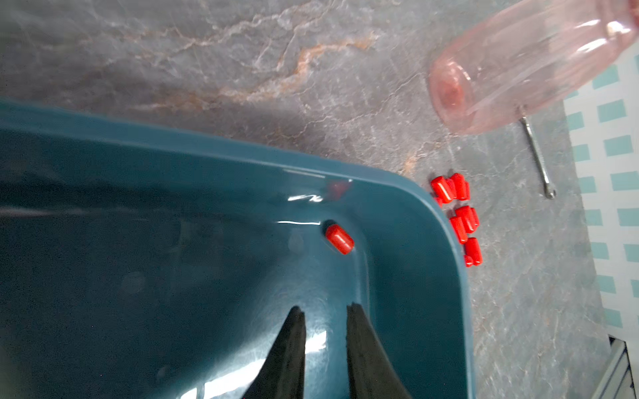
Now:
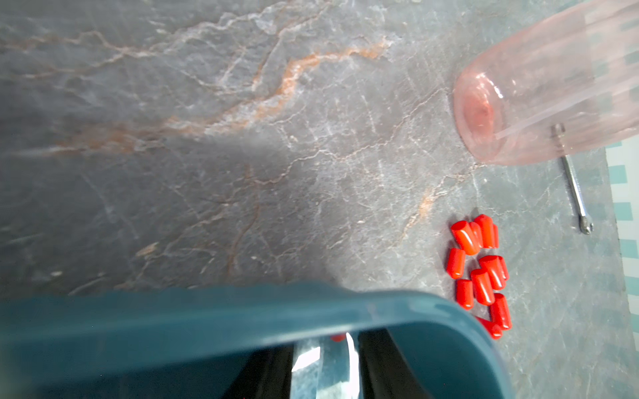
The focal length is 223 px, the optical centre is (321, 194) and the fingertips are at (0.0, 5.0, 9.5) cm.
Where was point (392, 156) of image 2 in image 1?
[381, 124]
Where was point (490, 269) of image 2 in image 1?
[463, 215]
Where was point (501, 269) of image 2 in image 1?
[472, 217]
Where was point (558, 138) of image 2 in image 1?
[519, 109]
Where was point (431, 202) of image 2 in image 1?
[414, 162]
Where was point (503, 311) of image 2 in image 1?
[474, 249]
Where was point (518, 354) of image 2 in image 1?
[491, 290]
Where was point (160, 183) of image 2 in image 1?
[219, 132]
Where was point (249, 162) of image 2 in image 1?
[277, 122]
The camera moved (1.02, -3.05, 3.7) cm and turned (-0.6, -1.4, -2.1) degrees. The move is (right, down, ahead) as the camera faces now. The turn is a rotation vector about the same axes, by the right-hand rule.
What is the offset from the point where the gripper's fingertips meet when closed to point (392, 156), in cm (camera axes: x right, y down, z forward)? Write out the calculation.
In image 1: (381, 124)
Lens distortion: small, but non-square pixels can throw off triangulation
Depth by eye ≈ 13.9 cm
Right of the camera ≈ 4.4 cm
Down from the camera ≈ -2.2 cm
From the fingertips = (right, down, depth) − fingertips = (4.4, -2.2, 13.9) − (0.0, 5.0, 9.5) = (4.4, -7.2, 4.4) cm
Would the fingertips close on that exact spot? no
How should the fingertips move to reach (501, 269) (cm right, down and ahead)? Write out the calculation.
In image 1: (472, 217)
Lens distortion: small
With the camera's turn undone = (472, 217) rotated by (0.6, 1.4, 2.1) degrees = (479, 221)
Shift in y = 221 − 269 = -48 px
Pixels from centre = 221 − 194 = 27 px
Depth = (focal length × move down − pixels from centre × move ahead) / shift = (223 × (-3.05) − 27 × 3.7) / (-48) = (-680.15 − 99.9) / (-48) = -780.05 / (-48) = 16.3 cm
Right of the camera ≈ 13.1 cm
Down from the camera ≈ 5.2 cm
From the fingertips = (right, down, depth) − fingertips = (13.1, 5.2, 16.3) − (0.0, 5.0, 9.5) = (13.1, 0.2, 6.8) cm
Would the fingertips close on that exact spot? no
